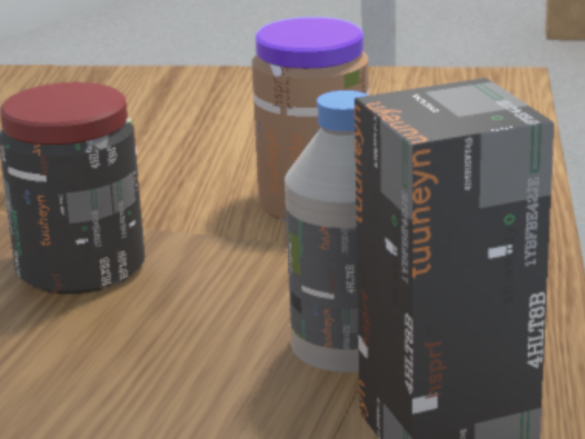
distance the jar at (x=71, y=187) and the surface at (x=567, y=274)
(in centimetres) 32.6
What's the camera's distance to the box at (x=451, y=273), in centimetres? 68.2
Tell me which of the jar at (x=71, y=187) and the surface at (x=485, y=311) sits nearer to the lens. surface at (x=485, y=311)
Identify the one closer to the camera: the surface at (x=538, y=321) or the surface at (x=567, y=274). surface at (x=538, y=321)
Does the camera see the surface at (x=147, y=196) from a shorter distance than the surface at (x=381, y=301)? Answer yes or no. No
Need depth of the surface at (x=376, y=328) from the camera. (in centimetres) 73.5
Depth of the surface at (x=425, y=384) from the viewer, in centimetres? 70.2
